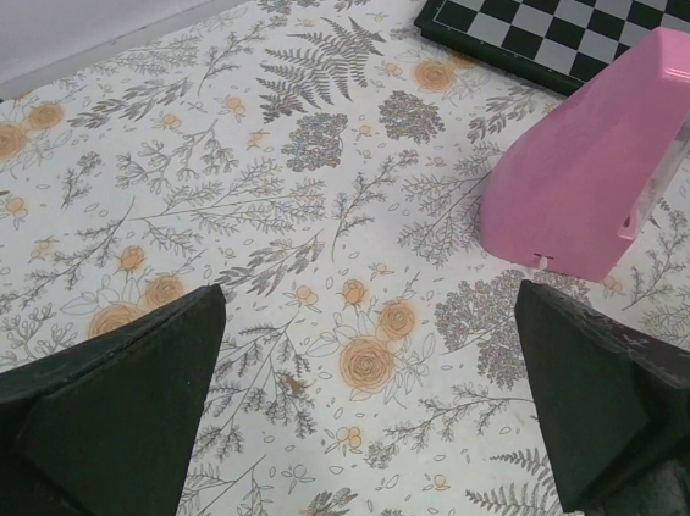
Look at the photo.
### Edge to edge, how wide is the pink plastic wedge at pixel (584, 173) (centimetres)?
8.8

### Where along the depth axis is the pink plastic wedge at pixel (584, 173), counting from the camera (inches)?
13.2

